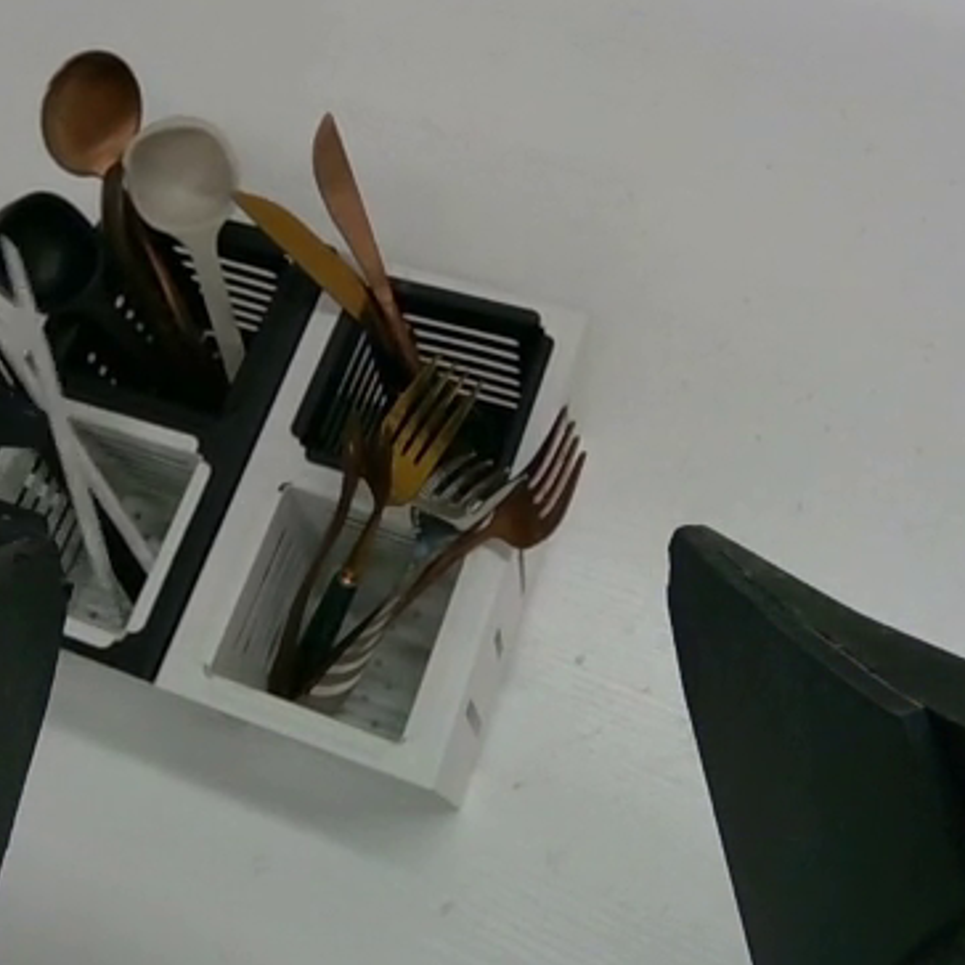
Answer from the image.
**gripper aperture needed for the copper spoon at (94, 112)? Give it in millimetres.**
About 42 millimetres.

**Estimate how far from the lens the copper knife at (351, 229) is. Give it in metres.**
The copper knife at (351, 229) sits about 0.406 metres away.

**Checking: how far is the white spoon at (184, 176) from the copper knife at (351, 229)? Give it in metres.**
roughly 0.073 metres

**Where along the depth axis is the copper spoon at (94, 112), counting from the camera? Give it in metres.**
0.419 metres.

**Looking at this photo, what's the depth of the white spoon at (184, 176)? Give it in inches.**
Close to 16.5 inches.

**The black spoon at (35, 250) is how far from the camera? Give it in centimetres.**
Roughly 42.0 centimetres.

